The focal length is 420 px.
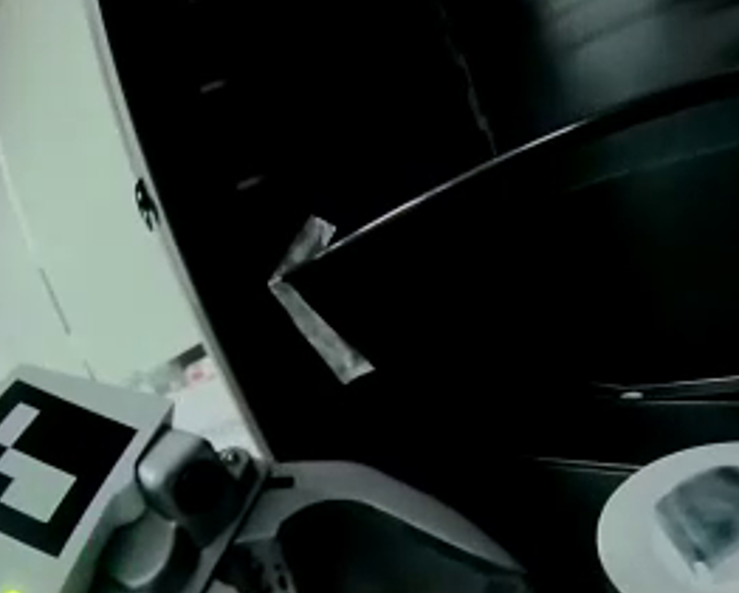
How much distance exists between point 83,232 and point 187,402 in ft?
2.648

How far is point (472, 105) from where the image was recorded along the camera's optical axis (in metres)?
0.400

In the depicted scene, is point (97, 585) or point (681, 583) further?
point (681, 583)

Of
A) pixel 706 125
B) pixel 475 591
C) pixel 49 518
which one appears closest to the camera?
pixel 49 518

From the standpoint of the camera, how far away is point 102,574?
0.103 m

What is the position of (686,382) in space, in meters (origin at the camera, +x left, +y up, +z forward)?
(-0.288, -0.063, 0.324)

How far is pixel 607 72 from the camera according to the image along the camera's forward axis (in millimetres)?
321

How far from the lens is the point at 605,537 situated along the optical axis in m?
0.177

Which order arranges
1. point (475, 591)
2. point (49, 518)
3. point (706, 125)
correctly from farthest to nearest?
1. point (706, 125)
2. point (475, 591)
3. point (49, 518)

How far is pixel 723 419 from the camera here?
26.1 cm

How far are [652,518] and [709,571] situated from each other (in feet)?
0.150

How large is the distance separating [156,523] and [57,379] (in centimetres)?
6.4

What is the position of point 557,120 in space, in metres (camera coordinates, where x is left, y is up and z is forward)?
(-0.157, 0.162, 0.361)

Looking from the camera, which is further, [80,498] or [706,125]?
[706,125]

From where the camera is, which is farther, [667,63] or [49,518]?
[667,63]

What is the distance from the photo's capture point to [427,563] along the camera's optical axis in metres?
0.131

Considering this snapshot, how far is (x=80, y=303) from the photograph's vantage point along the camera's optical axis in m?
1.669

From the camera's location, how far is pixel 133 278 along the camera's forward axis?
1.362 metres

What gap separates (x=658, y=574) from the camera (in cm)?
14.5

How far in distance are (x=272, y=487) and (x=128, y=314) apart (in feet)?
5.059

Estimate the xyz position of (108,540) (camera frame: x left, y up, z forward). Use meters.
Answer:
(0.084, -0.070, 0.110)

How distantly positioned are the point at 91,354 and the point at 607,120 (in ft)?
6.956

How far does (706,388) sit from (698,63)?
26.8 centimetres
